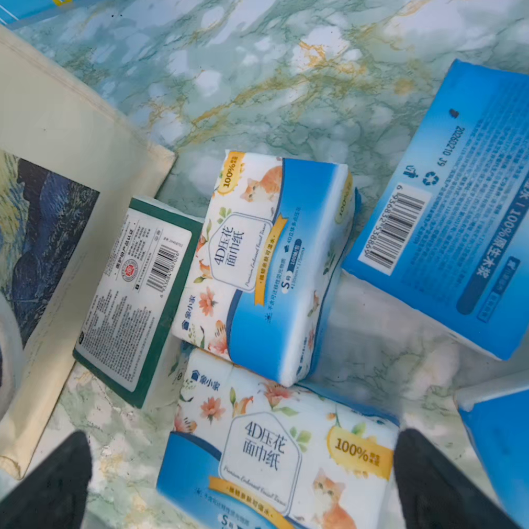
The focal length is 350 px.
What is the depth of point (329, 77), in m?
0.307
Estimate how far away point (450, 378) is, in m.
0.226
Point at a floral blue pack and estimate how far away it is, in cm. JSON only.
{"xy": [276, 465], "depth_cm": 19.7}
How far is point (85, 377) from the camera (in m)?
0.350
